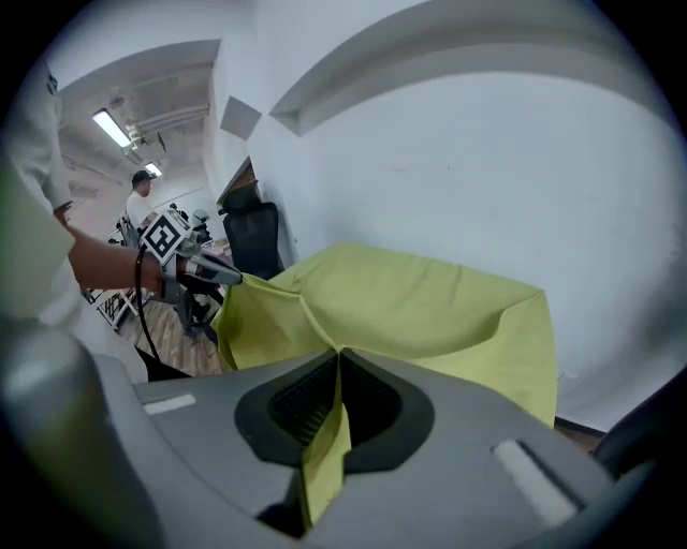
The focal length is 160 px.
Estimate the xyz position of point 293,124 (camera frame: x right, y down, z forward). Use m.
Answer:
(-0.278, -0.827, 0.710)

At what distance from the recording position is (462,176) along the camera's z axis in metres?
0.378

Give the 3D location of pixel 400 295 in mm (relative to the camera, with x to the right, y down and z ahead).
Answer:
(154, 65, 413)

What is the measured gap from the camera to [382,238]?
2.356 ft

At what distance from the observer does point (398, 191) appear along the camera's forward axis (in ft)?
1.829

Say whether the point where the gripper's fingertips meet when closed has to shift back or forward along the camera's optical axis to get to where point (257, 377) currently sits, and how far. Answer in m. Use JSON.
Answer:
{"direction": "back", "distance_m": 0.042}

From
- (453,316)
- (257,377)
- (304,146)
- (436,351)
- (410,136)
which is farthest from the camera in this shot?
(304,146)

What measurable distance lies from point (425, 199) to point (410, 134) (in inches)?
9.03

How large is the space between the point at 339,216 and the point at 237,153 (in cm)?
136.1

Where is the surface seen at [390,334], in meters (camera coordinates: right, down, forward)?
(0.100, 0.133, 0.321)

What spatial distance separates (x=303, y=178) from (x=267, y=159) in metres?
0.231

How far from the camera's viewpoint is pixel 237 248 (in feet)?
3.316

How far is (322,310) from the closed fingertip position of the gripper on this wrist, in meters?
0.314

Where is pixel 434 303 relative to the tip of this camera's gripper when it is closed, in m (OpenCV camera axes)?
(0.232, 0.029, 0.258)

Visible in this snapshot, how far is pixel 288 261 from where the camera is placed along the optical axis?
115.0cm

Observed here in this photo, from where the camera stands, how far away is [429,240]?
55.7 centimetres

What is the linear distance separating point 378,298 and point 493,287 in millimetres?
335

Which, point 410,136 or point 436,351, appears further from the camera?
point 410,136

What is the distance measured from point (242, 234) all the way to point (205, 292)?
33.76 inches

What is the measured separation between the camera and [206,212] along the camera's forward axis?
439.9 centimetres

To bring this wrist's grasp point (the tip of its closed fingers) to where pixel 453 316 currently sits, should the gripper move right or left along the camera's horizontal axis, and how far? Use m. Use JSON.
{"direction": "right", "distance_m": 0.257}

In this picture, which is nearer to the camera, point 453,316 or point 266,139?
point 453,316

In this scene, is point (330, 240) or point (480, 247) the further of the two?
point (330, 240)

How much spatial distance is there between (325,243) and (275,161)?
22.97 inches

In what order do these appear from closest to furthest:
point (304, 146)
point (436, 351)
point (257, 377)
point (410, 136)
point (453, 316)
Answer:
1. point (257, 377)
2. point (436, 351)
3. point (453, 316)
4. point (410, 136)
5. point (304, 146)

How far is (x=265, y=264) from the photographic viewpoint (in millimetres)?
967

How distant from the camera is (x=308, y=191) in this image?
916mm
